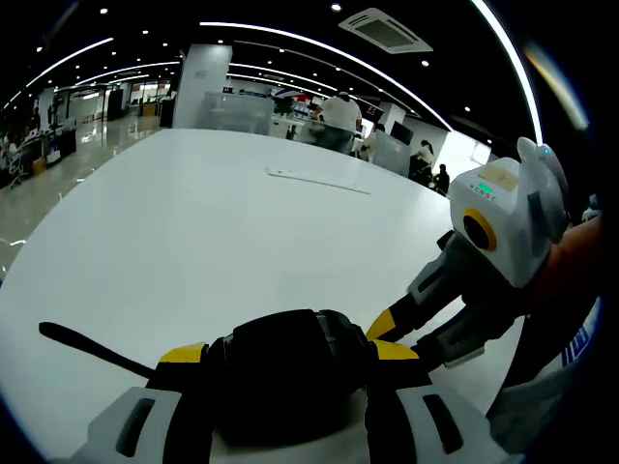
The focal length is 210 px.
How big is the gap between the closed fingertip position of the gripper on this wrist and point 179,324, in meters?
0.102

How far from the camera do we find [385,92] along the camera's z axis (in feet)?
14.365

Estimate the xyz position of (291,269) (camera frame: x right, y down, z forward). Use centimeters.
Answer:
(-0.9, 2.6, 22.5)

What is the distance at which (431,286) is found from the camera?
13.7 centimetres

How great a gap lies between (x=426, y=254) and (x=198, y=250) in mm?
392

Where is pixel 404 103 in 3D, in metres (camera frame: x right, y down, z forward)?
(3.261, -4.393, 4.595)

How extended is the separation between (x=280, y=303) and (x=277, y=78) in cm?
682.4

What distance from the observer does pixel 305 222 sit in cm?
31.1

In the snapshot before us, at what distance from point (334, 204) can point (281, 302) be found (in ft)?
0.874

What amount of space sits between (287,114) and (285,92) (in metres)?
2.215

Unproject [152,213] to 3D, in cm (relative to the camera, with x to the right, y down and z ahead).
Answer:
(-20.2, -4.5, 22.7)

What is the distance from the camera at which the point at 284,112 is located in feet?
12.083

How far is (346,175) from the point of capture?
2.048 feet

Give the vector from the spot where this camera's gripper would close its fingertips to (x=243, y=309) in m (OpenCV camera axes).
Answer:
(-0.052, -0.003, 0.052)

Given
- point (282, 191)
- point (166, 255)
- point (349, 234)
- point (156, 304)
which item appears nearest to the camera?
point (156, 304)

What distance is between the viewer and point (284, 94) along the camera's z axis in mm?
4890

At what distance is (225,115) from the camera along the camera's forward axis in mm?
1067

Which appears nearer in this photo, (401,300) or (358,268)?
(401,300)

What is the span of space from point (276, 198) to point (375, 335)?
0.273 metres

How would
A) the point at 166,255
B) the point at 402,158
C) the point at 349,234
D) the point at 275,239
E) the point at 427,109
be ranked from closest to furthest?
the point at 166,255 < the point at 275,239 < the point at 349,234 < the point at 402,158 < the point at 427,109

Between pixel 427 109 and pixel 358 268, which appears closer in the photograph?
pixel 358 268

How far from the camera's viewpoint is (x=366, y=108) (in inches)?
178.51

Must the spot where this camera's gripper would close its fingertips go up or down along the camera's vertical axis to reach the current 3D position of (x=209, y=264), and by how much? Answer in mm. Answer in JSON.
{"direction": "up", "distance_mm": 40}

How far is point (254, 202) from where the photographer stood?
1.047 feet

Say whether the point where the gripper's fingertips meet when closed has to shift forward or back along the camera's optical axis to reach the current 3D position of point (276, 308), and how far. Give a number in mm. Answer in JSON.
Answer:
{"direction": "forward", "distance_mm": 63}

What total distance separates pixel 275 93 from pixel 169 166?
6276mm
